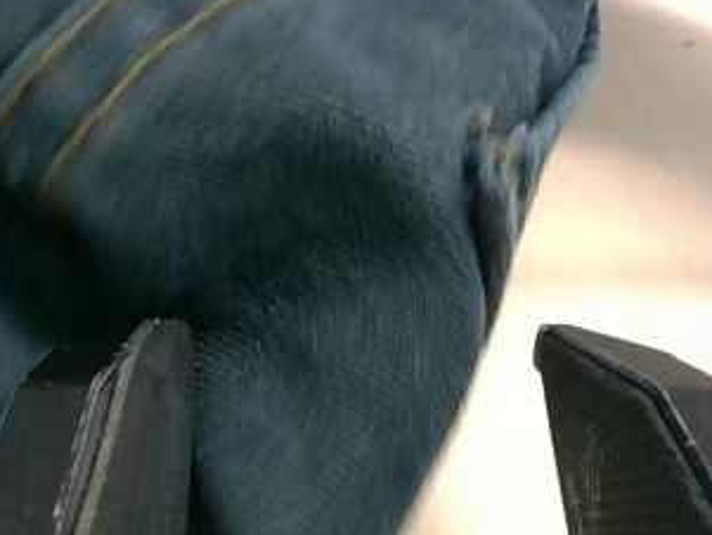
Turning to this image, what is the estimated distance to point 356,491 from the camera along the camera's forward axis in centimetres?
9.3

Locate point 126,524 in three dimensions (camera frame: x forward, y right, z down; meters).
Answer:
(0.062, -0.016, 0.017)

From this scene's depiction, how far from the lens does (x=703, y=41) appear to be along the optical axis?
222mm

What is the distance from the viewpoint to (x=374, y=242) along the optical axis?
0.10 meters

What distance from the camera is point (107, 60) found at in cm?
9.8

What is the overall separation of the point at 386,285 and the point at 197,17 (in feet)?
0.12

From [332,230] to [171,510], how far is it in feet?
0.12

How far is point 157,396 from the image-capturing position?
0.08 meters

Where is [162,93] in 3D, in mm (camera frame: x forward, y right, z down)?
(99, -21, -18)

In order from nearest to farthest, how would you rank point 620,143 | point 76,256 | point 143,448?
point 143,448
point 76,256
point 620,143

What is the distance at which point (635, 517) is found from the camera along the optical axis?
2.92 inches

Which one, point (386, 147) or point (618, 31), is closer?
point (386, 147)

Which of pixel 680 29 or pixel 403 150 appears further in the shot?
pixel 680 29

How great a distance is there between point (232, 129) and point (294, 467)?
0.117ft

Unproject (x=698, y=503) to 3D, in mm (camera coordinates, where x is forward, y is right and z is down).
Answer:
(65, 24, 16)

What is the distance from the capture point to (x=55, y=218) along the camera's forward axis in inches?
3.66

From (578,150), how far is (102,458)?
0.420 ft

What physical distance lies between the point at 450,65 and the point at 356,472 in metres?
0.06

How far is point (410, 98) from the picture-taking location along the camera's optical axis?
0.11m

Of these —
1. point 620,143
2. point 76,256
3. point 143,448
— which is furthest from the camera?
point 620,143

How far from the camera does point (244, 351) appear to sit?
96 millimetres

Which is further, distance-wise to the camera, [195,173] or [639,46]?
[639,46]
